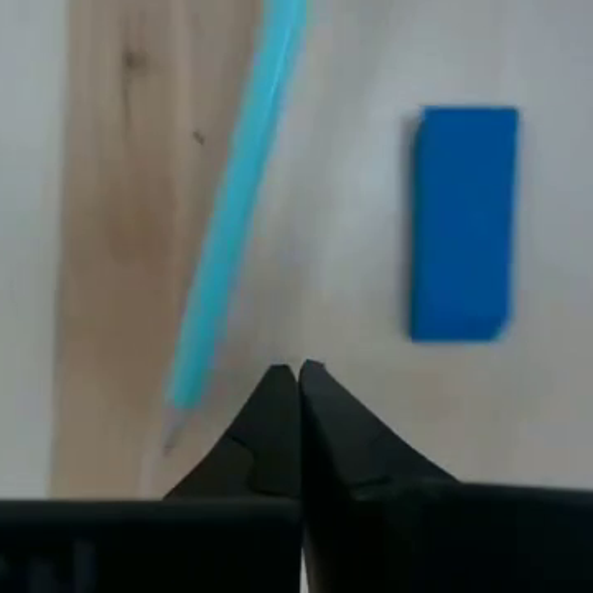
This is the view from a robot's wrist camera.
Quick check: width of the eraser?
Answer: 2.1 cm
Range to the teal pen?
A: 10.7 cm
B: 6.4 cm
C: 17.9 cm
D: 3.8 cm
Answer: A
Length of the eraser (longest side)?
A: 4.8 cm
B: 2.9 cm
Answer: A
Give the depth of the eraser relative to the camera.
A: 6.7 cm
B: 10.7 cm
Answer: B
